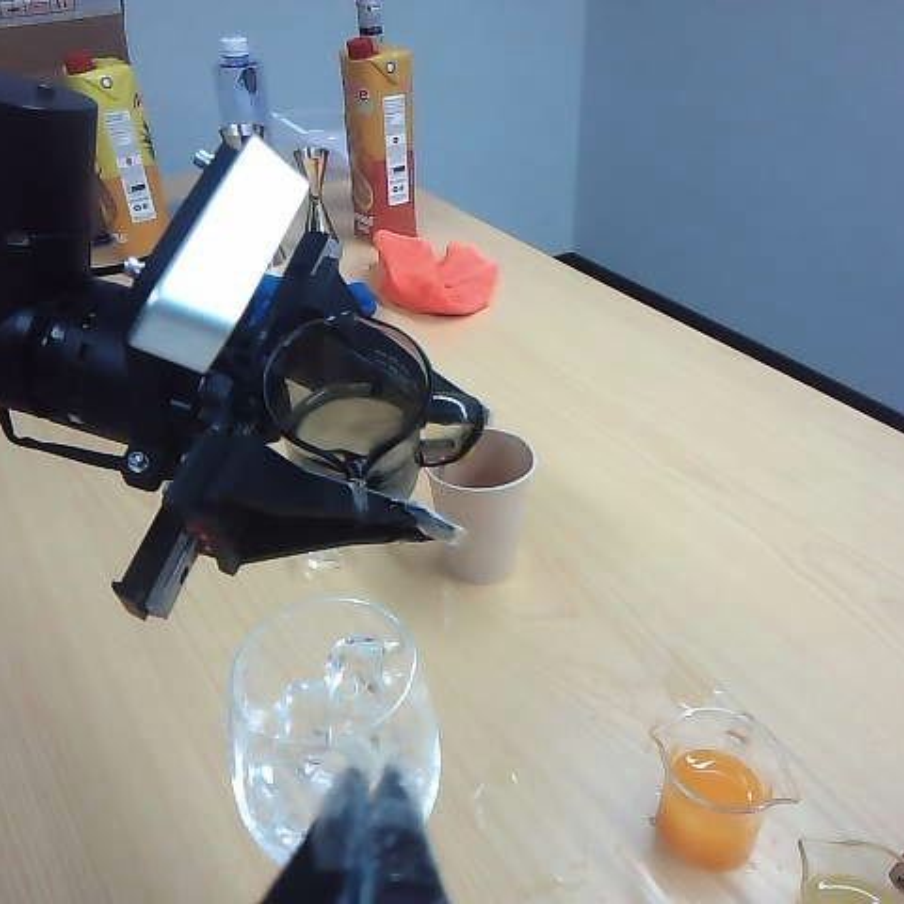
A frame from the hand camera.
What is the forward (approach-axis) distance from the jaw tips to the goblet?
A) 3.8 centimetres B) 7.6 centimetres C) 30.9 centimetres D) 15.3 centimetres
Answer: D) 15.3 centimetres
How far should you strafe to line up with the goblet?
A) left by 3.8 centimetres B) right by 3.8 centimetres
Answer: A) left by 3.8 centimetres
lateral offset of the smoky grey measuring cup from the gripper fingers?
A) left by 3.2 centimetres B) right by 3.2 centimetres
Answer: A) left by 3.2 centimetres
